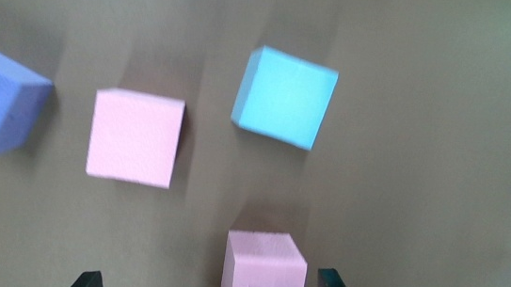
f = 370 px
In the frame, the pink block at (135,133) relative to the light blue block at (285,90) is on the left.
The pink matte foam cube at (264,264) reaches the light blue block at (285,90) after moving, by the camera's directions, 1.3 cm right, 13.2 cm up and 1.9 cm back.
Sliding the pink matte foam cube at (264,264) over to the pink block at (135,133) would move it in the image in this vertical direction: up.
